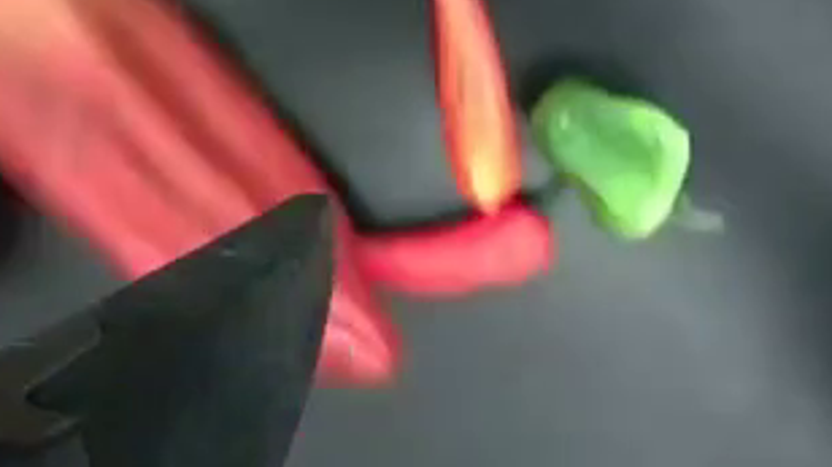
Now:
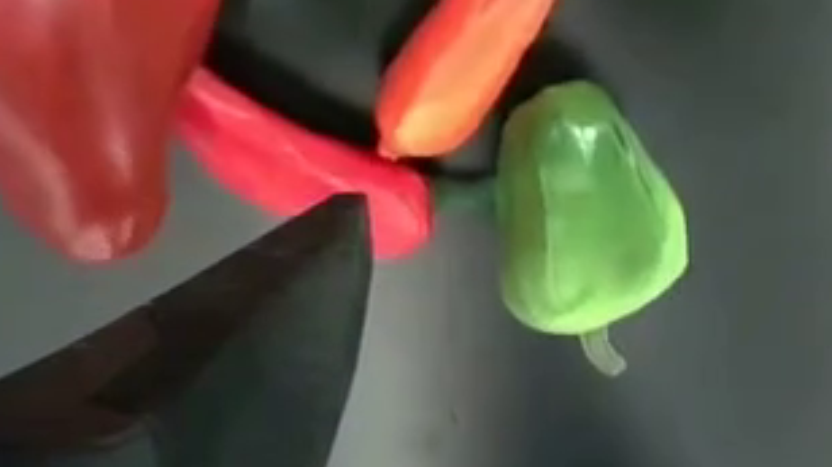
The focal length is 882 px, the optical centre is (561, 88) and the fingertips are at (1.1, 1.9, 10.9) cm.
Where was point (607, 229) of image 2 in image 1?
[621, 155]
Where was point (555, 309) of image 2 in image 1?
[632, 221]
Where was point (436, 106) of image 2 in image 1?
[484, 166]
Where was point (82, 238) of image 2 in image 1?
[373, 367]
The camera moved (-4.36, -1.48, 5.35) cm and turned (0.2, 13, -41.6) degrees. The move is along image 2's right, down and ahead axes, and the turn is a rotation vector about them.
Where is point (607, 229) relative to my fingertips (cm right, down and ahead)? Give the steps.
Match in image 1: (621, 155)
Lens distortion: small
Without the rotation = (621, 155) rotated by (-0.2, -13, 41.6) degrees = (375, 112)
Shift in x = 375 - 607 = -232 px
Pixels from centre = 375 - 561 = -186 px
Depth = (focal length * move right - pixels from centre * move ahead) / shift = (882 * (-4.36) - (-186) * 5.35) / (-232) = (-3845.52 - (-995.1)) / (-232) = -2850.42 / (-232) = 12.3 cm
Right of the camera = (x - centre x) * depth / focal length = (607 - 561) * 12.3 / 882 = 0.6 cm
Down from the camera = (y - centre y) * depth / focal length = (229 - 88) * 12.3 / 882 = 2.0 cm
Offset = (right, down, depth) - fingertips = (0.6, 2.0, 12.3) - (1.1, 1.9, 10.9) = (-0.5, 0.1, 1.4) cm
Is that point where the fingertips would close? maybe
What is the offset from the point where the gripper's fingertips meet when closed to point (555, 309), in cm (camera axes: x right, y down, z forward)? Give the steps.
Match in image 1: (632, 221)
Lens distortion: small
Without the rotation = (632, 221) rotated by (-0.2, -13, 41.6) degrees = (338, 170)
Shift in x = 338 - 555 = -217 px
Pixels from centre = 338 - 561 = -223 px
Depth = (focal length * move right - pixels from centre * move ahead) / shift = (882 * (-4.36) - (-223) * 5.35) / (-217) = (-3845.52 - (-1193.05)) / (-217) = -2652.47 / (-217) = 12.2 cm
Right of the camera = (x - centre x) * depth / focal length = (555 - 561) * 12.2 / 882 = -0.1 cm
Down from the camera = (y - centre y) * depth / focal length = (309 - 88) * 12.2 / 882 = 3.1 cm
Offset = (right, down, depth) - fingertips = (-0.1, 3.1, 12.2) - (1.1, 1.9, 10.9) = (-1.2, 1.2, 1.3) cm
Is that point where the fingertips would close? maybe
